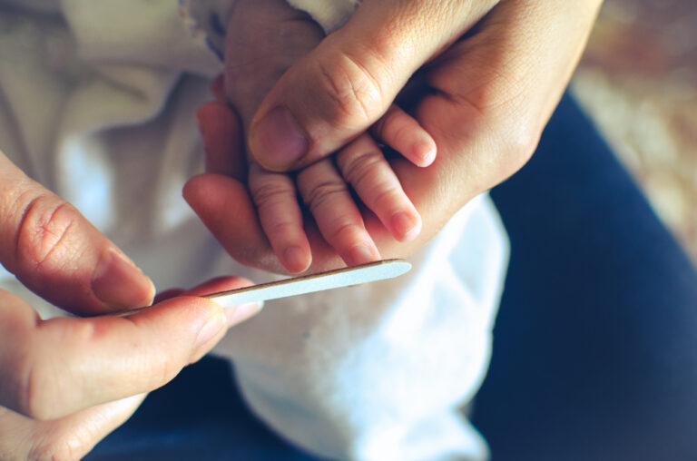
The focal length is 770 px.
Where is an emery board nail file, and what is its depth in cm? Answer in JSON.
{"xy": [314, 283], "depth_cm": 21.4}
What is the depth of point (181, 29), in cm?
31.6
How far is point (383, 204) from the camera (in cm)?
24.6
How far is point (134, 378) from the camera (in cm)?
21.7
